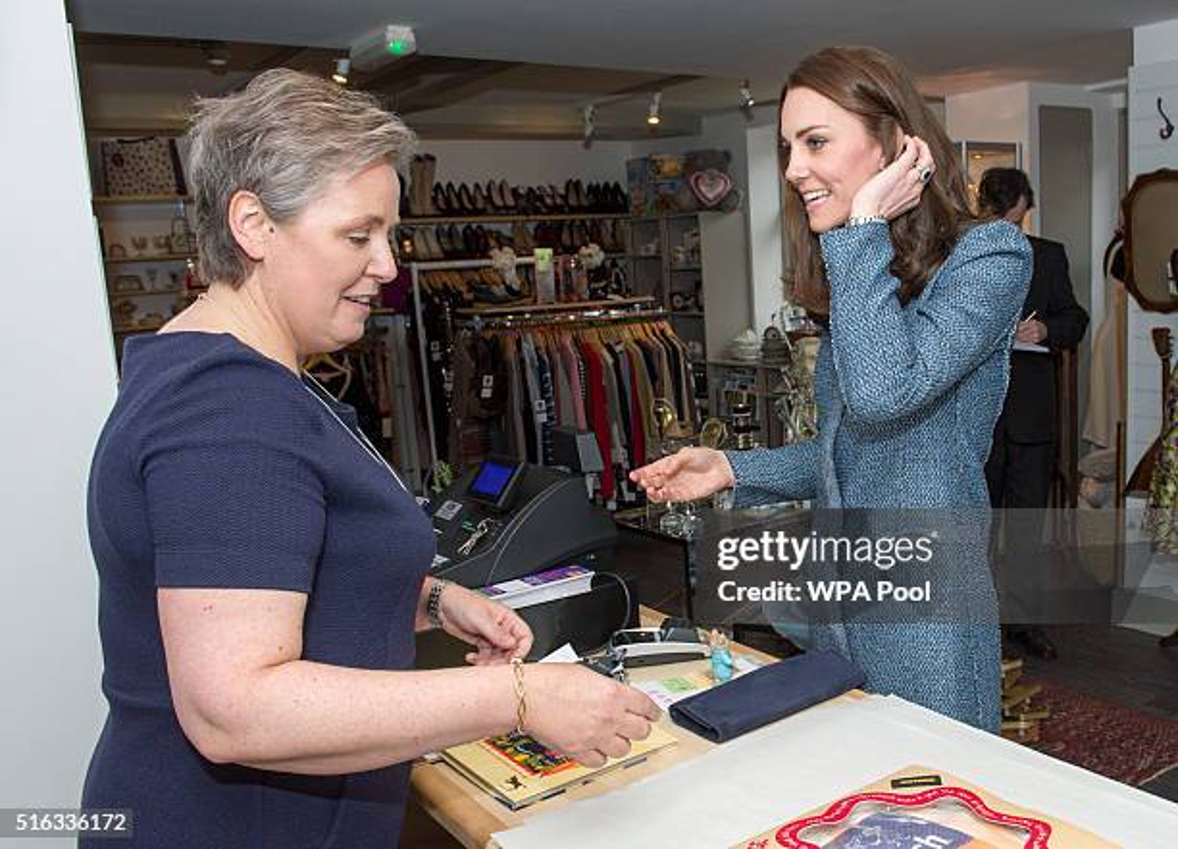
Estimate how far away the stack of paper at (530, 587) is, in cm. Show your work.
Edges: (489, 598), (594, 572)
Real span ≈ 19.3 cm
Span in the image = sqrt((594 - 489)^2 + (598 - 572)^2) = 108 px
Focal length ≈ 1010 px
Depth = focal length * real span / span in the image = 1010 * 19.3 / 108 = 180.5 cm
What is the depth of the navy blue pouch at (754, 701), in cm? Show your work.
Edges: (684, 728), (851, 661)
Real span ≈ 25.1 cm
Span in the image = sqrt((851 - 684)^2 + (728 - 661)^2) = 180 px
Depth = focal length * real span / span in the image = 1010 * 25.1 / 180 = 140.8 cm
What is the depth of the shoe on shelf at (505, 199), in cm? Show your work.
Edges: (503, 179), (503, 214)
Real span ≈ 28.8 cm
Span in the image = 214 - 179 = 35 px
Depth = focal length * real span / span in the image = 1010 * 28.8 / 35 = 831.1 cm
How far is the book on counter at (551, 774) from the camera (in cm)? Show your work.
Edges: (464, 777), (675, 737)
Real span ≈ 27.5 cm
Span in the image = sqrt((675 - 464)^2 + (777 - 737)^2) = 215 px
Depth = focal length * real span / span in the image = 1010 * 27.5 / 215 = 129.2 cm
